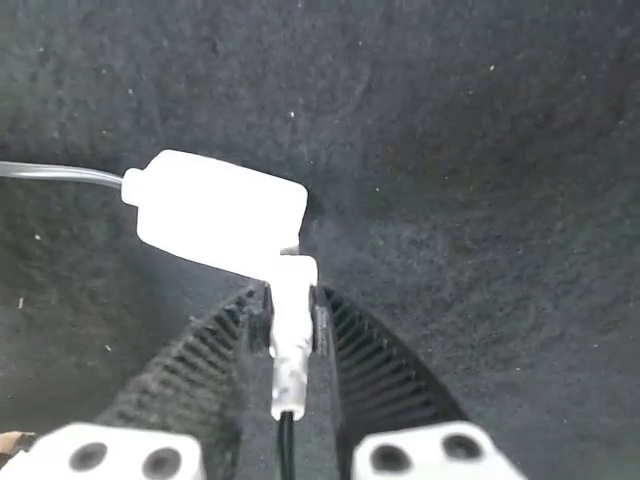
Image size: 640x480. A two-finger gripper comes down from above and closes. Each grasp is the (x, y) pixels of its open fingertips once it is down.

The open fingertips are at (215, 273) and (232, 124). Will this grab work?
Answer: Yes

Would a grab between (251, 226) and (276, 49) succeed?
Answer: No

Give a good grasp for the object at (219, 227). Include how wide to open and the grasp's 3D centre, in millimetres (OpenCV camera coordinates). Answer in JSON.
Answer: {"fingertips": [[207, 267], [223, 128]], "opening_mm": 54, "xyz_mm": [-33, -9, 149]}

